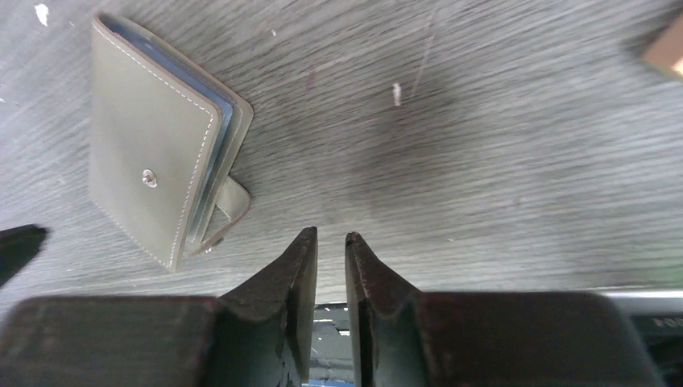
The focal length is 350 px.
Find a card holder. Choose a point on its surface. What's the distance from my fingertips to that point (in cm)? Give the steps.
Where the fingertips would meet: pixel (330, 240), depth ~ 14.9 cm
Card holder: pixel (171, 120), depth ~ 14.1 cm
Ahead = object depth - fingertip depth = 14.1 - 14.9 = -0.8 cm
Right of the fingertips ~ -6.4 cm
Down from the fingertips ~ -4.9 cm
Distance = sqrt(ahead**2 + right**2 + down**2) = sqrt((-0.8)**2 + (-6.4)**2 + (-4.9)**2) = 8.1 cm
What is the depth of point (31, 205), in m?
0.262
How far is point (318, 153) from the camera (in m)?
0.152
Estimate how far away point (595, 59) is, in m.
0.103
